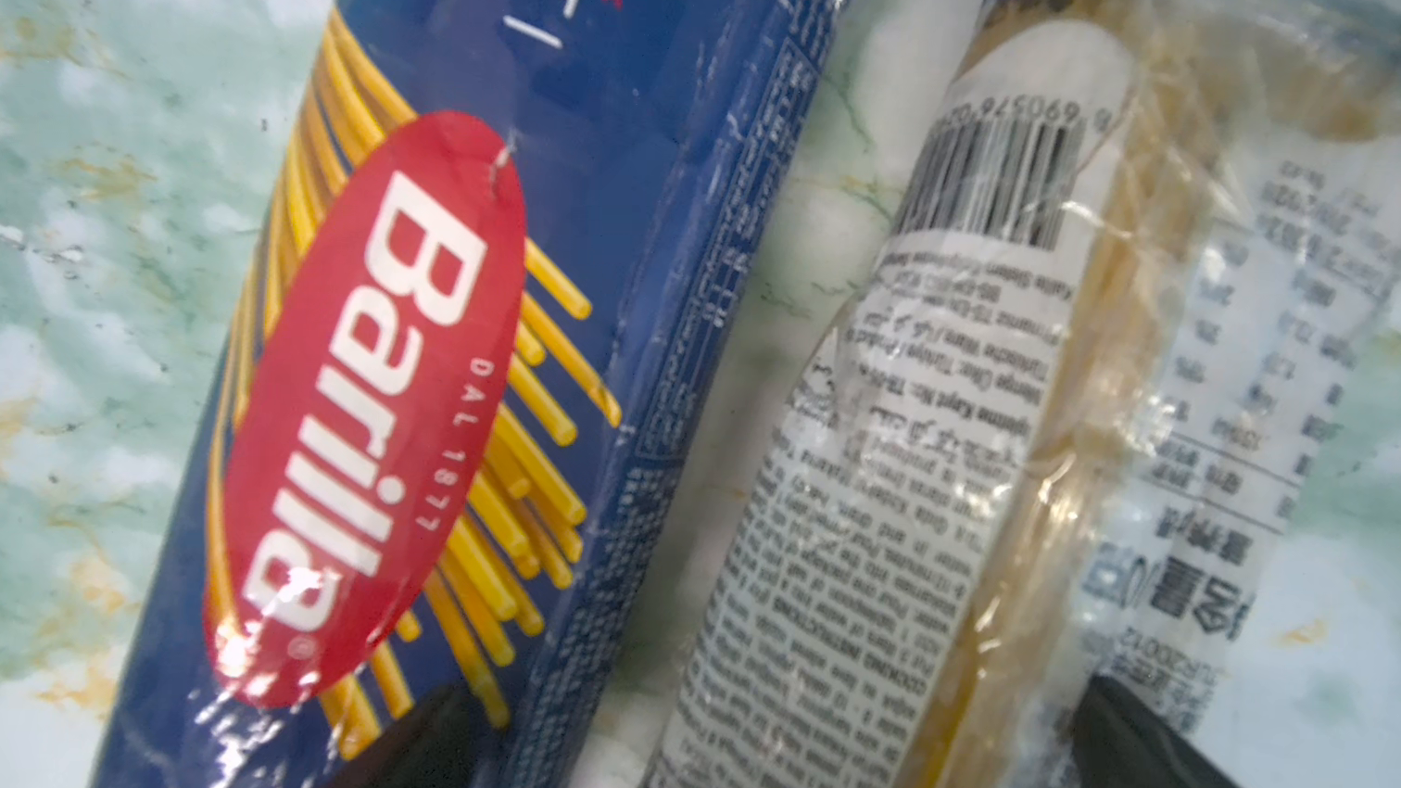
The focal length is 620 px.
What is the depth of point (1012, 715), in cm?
8.7
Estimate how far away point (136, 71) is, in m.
0.137
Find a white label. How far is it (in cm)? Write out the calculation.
Position in the image: (872, 520)
Edge pixels: (772, 449), (991, 533)
Size in the image = √((991 − 772)² + (533 − 449)²) = 235 px
Physical size ≈ 3.3 cm
Distance from the camera = focal length × physical size / size in the image = 620 × 3.3 / 235 = 8.7 cm
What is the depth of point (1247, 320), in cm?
8.8
